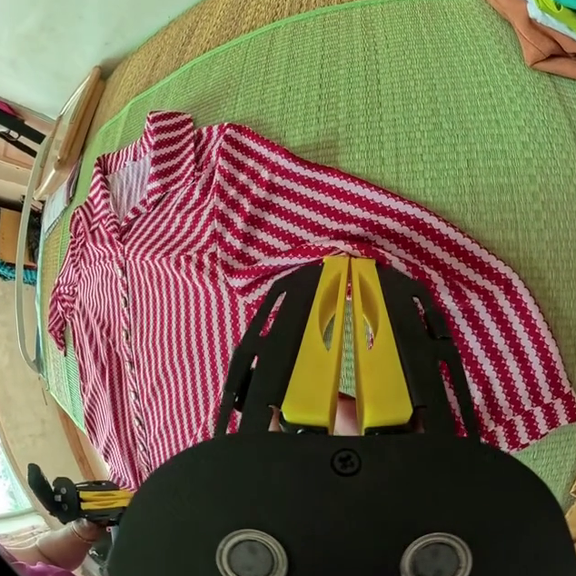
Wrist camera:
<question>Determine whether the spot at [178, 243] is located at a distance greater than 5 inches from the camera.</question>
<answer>yes</answer>
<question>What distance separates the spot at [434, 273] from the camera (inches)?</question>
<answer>around 5.8 inches</answer>
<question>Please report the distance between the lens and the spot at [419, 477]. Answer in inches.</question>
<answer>around 1.6 inches</answer>
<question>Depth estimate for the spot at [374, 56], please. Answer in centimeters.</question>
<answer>around 16.7 centimeters</answer>
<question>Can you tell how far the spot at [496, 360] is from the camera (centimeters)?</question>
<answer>around 12.8 centimeters</answer>
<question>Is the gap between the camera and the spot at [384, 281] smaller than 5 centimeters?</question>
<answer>no</answer>
